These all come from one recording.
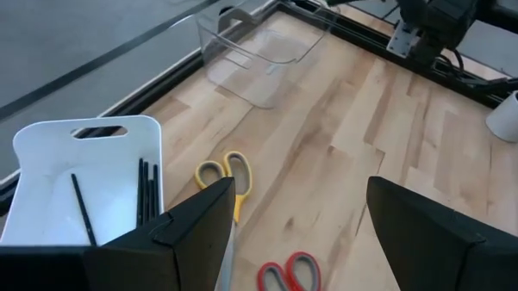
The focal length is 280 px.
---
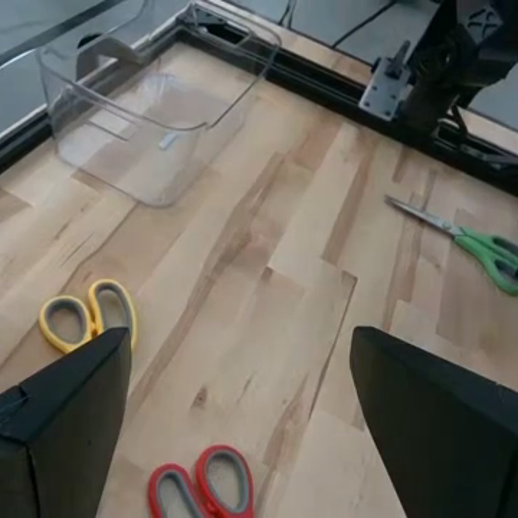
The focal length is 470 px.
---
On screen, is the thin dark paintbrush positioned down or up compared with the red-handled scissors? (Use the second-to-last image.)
Up.

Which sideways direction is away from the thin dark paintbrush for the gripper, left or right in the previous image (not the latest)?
Right.

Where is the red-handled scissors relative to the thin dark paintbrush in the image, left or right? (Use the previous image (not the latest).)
Right.

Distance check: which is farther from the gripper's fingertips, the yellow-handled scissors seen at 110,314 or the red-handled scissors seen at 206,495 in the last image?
The yellow-handled scissors.

